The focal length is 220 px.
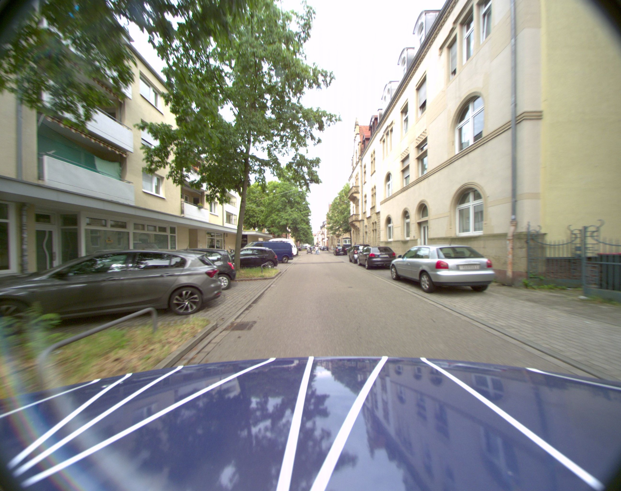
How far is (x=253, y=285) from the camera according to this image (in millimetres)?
9395

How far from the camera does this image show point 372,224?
77.7ft

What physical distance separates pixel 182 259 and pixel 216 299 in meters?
1.22

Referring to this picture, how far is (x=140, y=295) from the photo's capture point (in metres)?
4.48

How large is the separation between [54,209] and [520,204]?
15747 mm

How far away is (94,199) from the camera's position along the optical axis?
938cm

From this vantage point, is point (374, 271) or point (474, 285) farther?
point (374, 271)

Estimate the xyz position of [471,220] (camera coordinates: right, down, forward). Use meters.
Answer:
(6.78, -1.16, 9.23)

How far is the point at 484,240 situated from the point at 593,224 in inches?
102

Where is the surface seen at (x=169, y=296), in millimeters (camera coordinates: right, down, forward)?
(-3078, 1051, 4700)

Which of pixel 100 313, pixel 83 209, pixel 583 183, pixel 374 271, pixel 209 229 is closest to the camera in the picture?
pixel 100 313

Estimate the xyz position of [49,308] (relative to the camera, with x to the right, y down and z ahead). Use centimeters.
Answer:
(-461, 106, 383)

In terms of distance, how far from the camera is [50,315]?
385 cm

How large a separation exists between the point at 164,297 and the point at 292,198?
27904mm

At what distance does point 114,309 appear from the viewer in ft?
14.0

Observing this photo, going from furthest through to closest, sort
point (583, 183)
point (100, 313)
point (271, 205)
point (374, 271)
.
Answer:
point (271, 205) → point (374, 271) → point (583, 183) → point (100, 313)

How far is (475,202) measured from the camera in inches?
354

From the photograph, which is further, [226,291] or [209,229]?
[209,229]

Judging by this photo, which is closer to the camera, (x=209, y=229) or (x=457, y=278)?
(x=457, y=278)

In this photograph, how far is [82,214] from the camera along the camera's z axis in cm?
926

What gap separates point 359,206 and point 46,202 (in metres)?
27.0

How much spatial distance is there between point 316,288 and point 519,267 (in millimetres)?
6514

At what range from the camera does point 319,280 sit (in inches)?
395
